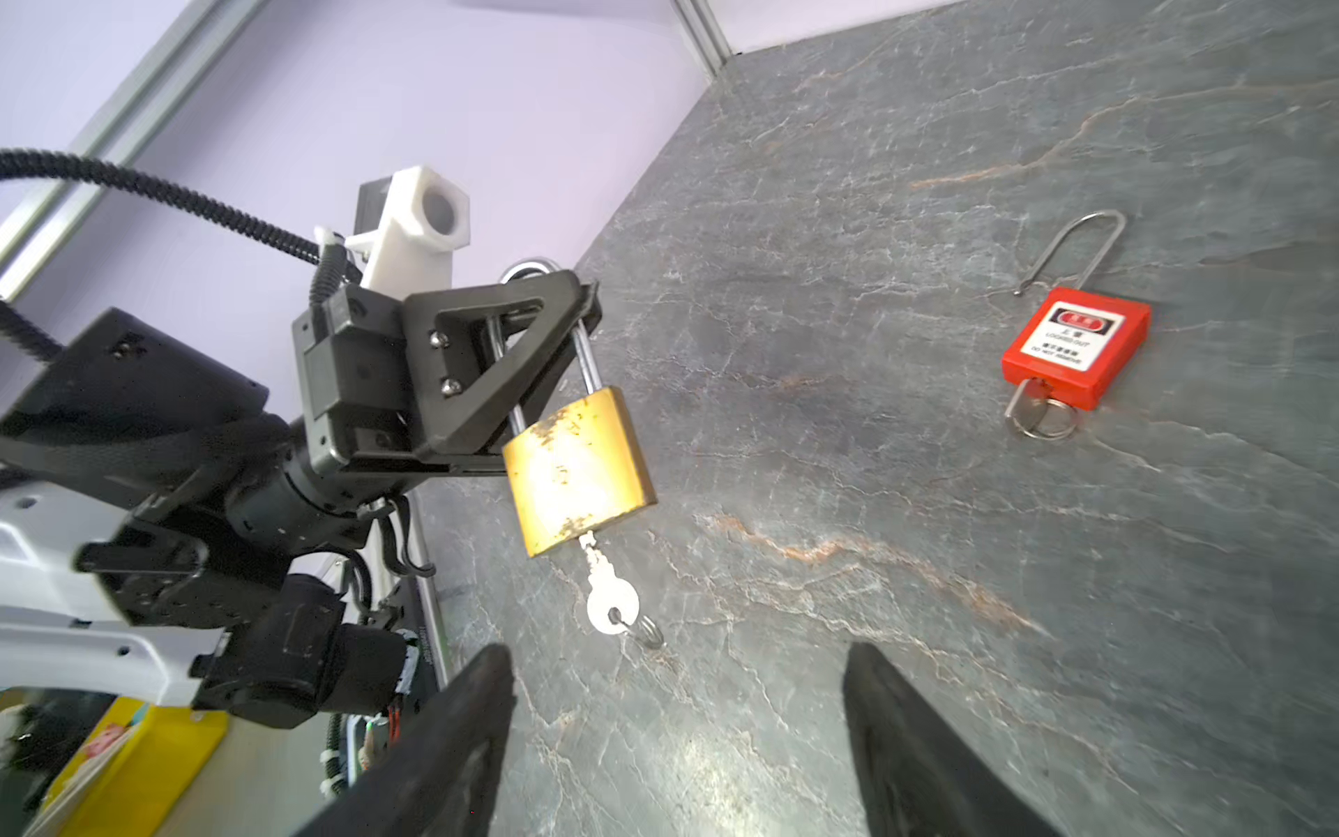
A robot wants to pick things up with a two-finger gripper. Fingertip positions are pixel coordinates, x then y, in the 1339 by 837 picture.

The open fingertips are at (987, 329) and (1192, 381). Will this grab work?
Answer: Yes

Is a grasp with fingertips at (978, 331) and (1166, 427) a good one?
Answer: Yes

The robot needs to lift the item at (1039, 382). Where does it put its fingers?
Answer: [[998, 347], [1144, 392]]

